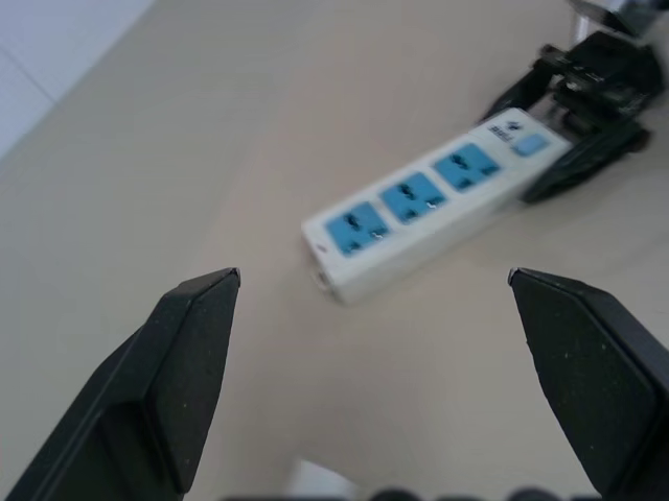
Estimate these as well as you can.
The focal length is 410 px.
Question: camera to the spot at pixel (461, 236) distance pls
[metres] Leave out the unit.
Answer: 0.276

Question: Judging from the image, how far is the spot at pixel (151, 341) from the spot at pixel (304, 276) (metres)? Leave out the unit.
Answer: 0.235

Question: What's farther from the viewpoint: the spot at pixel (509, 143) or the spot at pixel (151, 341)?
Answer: spot at pixel (509, 143)

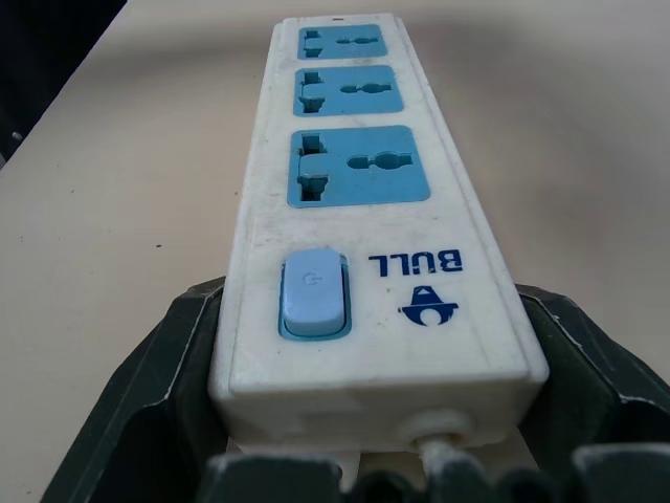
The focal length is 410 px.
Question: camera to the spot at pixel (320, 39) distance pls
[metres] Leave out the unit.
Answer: 0.161

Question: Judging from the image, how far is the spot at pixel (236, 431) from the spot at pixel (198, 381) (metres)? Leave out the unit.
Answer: 0.014

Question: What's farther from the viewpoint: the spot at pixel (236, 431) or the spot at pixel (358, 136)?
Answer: spot at pixel (358, 136)

